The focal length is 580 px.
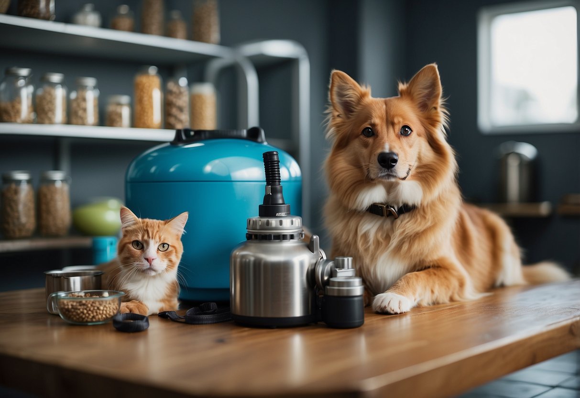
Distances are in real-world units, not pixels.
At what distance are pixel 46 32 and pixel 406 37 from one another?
3387mm

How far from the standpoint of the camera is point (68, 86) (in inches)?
119

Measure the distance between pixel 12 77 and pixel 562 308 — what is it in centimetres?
229

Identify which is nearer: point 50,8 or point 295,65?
point 50,8

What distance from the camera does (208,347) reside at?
0.82m

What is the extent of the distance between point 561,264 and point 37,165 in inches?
142

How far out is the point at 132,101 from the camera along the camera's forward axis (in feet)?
10.8

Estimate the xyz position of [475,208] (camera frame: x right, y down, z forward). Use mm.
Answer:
(607, 31, 1896)

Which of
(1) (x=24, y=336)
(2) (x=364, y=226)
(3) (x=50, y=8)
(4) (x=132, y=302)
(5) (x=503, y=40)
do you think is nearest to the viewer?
(1) (x=24, y=336)

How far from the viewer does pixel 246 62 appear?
3.29 meters

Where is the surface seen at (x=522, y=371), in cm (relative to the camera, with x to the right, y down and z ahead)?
(72, 54, 180)

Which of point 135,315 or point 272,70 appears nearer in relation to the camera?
point 135,315

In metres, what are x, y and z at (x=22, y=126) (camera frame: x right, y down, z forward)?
(-1.12, -0.30, 2.41)

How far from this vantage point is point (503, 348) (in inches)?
32.9

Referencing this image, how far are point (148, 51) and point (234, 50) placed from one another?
0.51m

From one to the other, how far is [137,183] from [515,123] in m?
4.06

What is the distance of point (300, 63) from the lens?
11.6 ft

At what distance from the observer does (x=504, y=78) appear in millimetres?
4734

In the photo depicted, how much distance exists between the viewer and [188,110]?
302 centimetres

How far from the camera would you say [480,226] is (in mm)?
1735

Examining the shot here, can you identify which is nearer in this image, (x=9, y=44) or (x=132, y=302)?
(x=132, y=302)

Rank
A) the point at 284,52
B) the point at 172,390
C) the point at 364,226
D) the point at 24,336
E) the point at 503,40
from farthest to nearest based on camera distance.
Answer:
the point at 503,40 → the point at 284,52 → the point at 364,226 → the point at 24,336 → the point at 172,390

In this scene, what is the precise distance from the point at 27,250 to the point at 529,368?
2.20 meters
